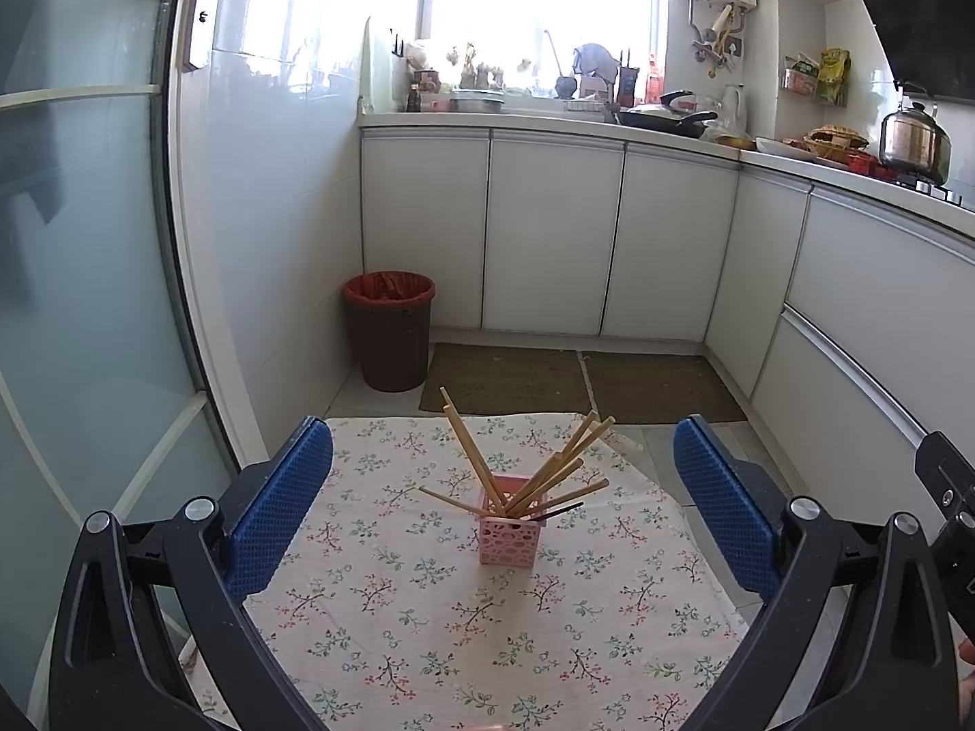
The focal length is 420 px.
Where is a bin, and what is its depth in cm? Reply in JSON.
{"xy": [389, 329], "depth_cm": 111.1}
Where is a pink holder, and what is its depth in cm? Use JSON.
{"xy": [509, 532], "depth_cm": 42.5}
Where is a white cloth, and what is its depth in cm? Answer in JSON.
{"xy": [437, 622], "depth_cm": 36.9}
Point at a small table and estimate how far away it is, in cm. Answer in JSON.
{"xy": [649, 643], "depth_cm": 34.1}
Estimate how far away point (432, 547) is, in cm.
47.3
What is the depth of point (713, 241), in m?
1.268
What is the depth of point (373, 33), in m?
1.064
